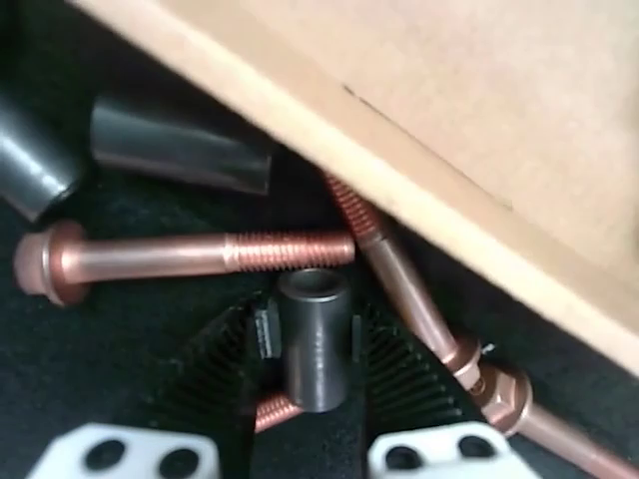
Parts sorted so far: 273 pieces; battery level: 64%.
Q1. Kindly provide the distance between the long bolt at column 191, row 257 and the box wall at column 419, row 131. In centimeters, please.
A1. 5.5 cm

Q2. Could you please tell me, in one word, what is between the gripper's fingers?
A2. Sleeve

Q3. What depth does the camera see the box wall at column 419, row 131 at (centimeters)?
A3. 9.0 cm

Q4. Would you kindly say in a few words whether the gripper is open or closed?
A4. Closed around an object

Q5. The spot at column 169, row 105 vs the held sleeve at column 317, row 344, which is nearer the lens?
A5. the spot at column 169, row 105

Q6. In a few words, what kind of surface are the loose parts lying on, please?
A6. A dark, black surface

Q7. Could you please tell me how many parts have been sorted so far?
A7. So far, 273 pieces have been sorted.

